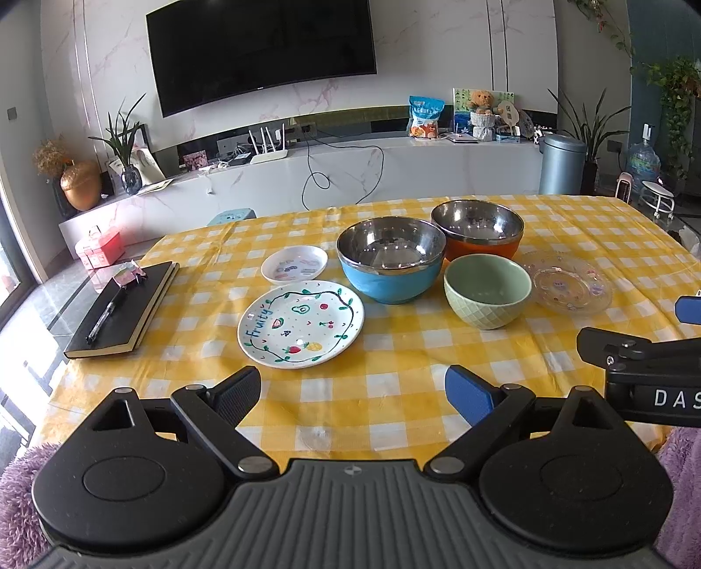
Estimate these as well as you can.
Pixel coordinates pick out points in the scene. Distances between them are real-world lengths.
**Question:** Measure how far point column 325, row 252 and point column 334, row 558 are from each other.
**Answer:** It's about 446mm.

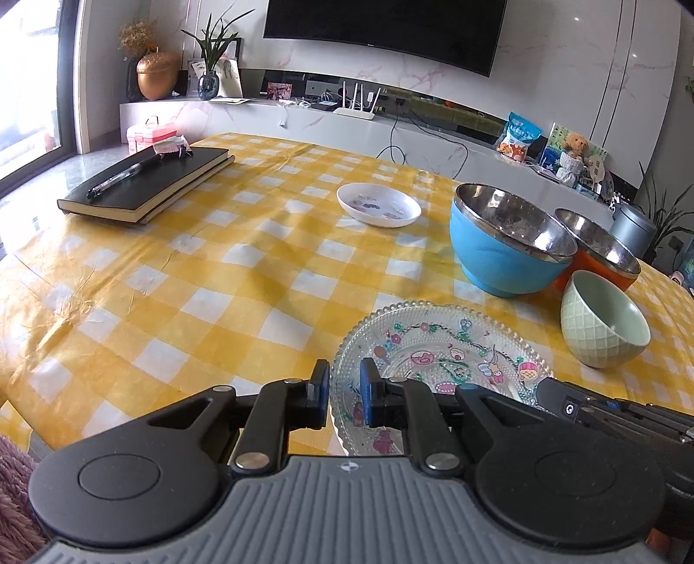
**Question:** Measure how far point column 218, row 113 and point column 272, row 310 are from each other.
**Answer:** It's about 1722mm.

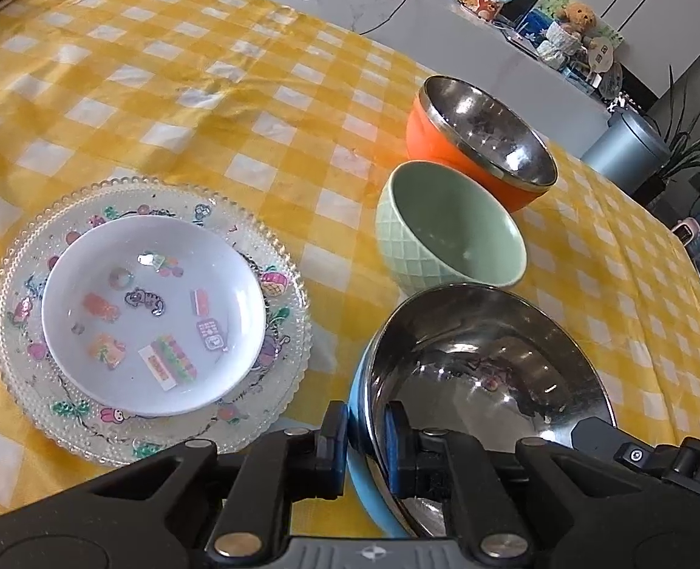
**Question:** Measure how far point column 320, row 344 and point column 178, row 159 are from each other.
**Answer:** It's about 146mm.

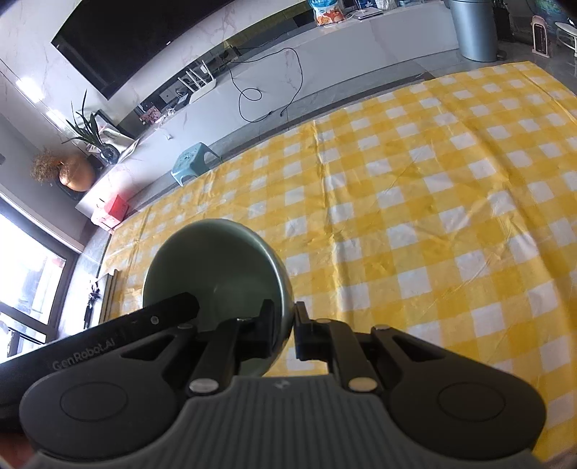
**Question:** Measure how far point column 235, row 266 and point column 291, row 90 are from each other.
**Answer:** It's about 1410mm.

